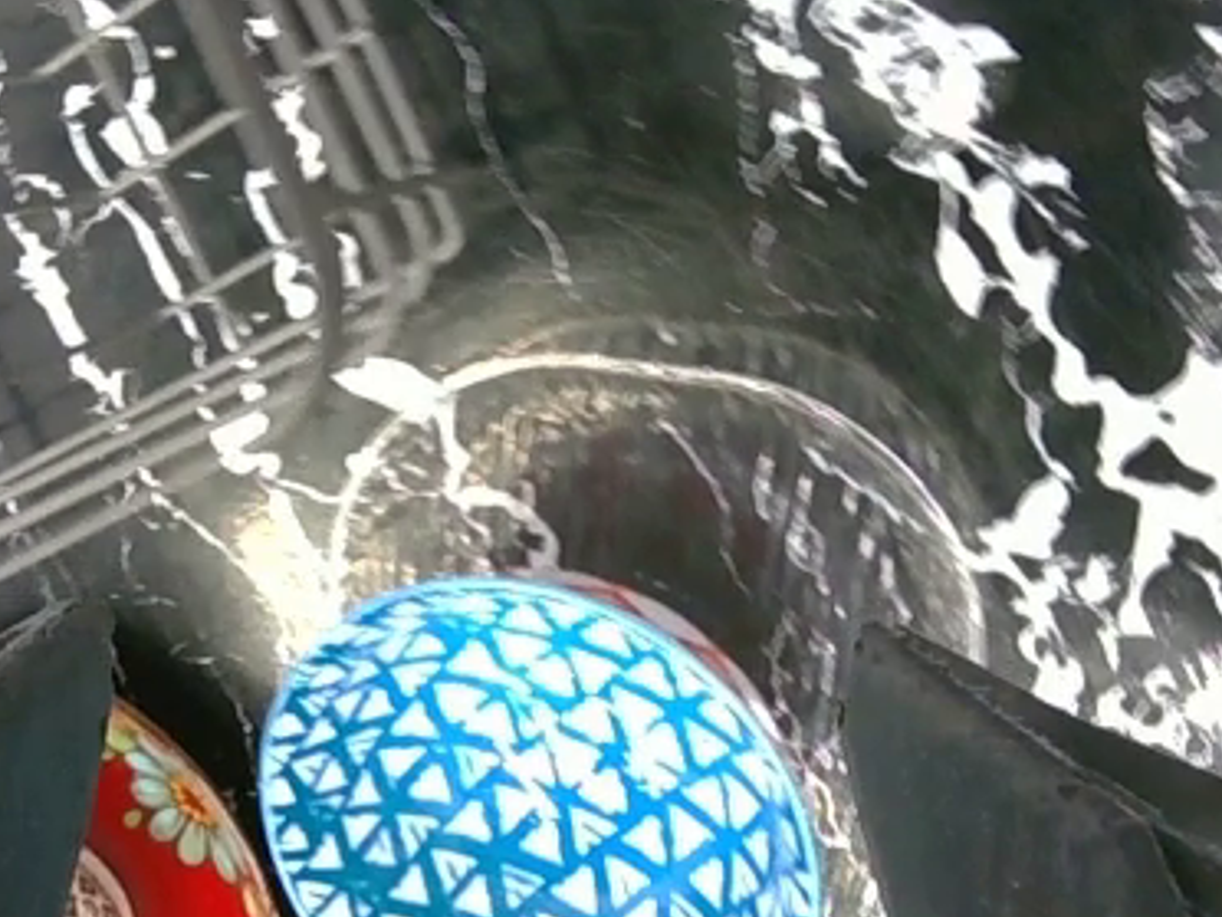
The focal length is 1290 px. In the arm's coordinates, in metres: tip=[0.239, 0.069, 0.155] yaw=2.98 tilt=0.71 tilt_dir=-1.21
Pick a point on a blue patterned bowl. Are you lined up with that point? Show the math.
Blue patterned bowl: pixel (543, 843)
Where the gripper would land if it went straight down: (740, 405)
Gap right in the image ≈ -0.023 m
Gap up in the image ≈ -0.079 m
Image right, in the arm's axes = (cos(yaw), sin(yaw)) = (cos(2.98), sin(2.98)) = (-0.987, 0.161)
Image up, in the arm's axes = (-sin(yaw), cos(yaw)) = (-0.161, -0.987)
Move = gap right × image right + gap up × image up = -0.023 × (-0.987, 0.161) + (-0.079) × (-0.161, -0.987) = (0.035, 0.074) m
New position = tip + move = (0.239, 0.069) + (0.035, 0.074) = (0.274, 0.143) m
Length of the move = √(0.035² + 0.074²) = 0.082 m
Lined up (within 0.02 m)? 0.082 ≥ 0.02, so no
